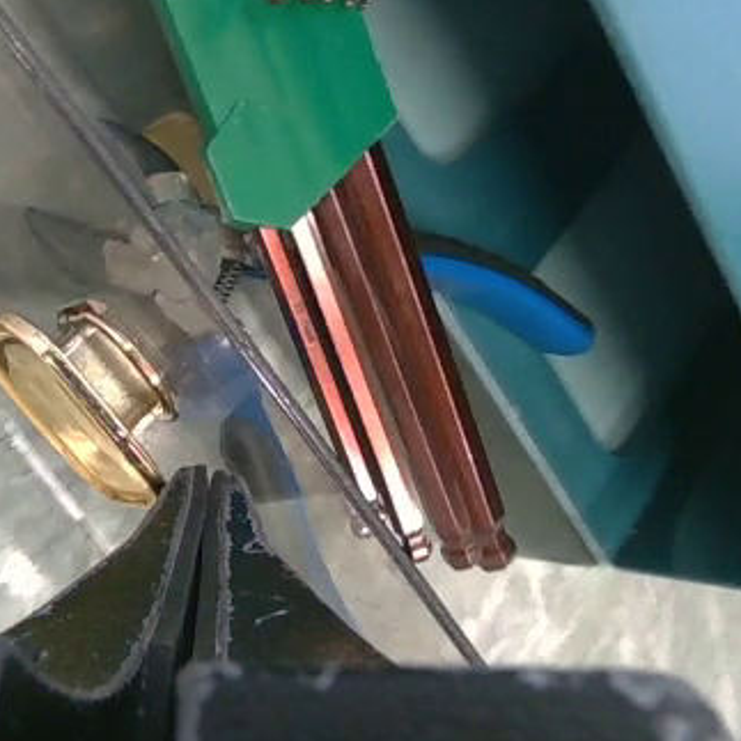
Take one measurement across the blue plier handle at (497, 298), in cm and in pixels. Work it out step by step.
Real size ≈ 1.5 cm
Endpoints: (487, 318), (516, 266)
Apparent size = √((516 - 487)² + (318 - 266)²) = 60 px
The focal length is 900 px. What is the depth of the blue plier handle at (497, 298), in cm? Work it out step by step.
Depth = focal length × real size / apparent size = 900 × 1.5 / 60 = 22.5 cm
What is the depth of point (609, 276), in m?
0.27
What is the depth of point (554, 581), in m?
0.39
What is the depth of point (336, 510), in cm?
15.7
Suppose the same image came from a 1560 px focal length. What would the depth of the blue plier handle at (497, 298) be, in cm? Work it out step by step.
Depth = focal length × real size / apparent size = 1560 × 1.5 / 60 = 39.0 cm
